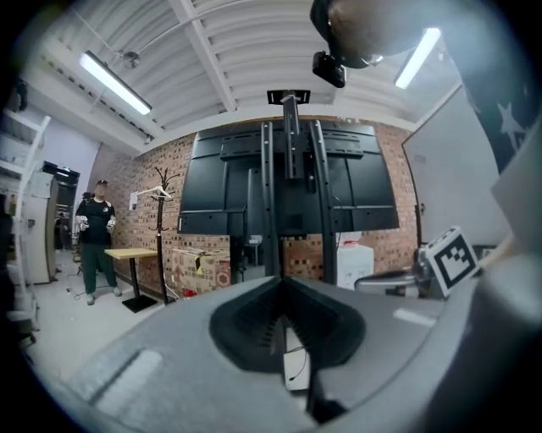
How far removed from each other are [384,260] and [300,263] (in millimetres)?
886

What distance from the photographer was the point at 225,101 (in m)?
1.302

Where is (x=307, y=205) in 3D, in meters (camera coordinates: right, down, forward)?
(0.124, -0.036, 0.492)

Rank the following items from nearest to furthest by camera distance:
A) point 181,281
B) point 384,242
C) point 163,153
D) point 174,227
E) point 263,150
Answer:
point 263,150, point 181,281, point 384,242, point 174,227, point 163,153

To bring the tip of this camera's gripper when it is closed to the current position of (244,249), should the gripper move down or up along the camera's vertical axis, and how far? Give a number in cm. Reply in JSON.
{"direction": "down", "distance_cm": 17.5}

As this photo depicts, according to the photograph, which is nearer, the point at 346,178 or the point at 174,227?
the point at 346,178

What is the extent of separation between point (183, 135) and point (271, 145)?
2.014m

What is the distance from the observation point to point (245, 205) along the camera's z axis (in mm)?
538

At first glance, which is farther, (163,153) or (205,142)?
(163,153)

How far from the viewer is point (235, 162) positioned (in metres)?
0.587

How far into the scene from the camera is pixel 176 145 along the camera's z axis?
4.984ft

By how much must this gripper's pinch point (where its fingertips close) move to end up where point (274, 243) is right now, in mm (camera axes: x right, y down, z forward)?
(-11, 36, 293)

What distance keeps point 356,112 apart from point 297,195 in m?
1.899

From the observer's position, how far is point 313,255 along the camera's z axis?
1134mm

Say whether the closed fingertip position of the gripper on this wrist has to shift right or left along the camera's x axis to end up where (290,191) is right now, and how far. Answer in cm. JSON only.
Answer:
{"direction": "right", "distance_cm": 5.2}

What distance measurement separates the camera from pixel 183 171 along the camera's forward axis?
1.411m

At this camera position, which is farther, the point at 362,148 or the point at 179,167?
the point at 179,167

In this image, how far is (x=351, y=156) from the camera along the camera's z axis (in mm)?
496

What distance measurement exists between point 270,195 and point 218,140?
1.719 ft

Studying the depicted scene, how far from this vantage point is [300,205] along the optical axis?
494 mm

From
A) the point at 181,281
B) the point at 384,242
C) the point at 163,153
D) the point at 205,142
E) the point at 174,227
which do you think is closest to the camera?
the point at 205,142

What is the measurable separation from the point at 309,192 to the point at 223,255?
32.06 inches

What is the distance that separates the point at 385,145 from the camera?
3.968 ft

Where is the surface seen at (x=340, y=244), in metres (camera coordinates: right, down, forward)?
(0.476, 0.218, 0.876)

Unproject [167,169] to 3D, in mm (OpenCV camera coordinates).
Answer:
(-1232, -520, 1161)

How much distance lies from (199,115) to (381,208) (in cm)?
265.0

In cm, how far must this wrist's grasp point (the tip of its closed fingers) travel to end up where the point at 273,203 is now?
33.1
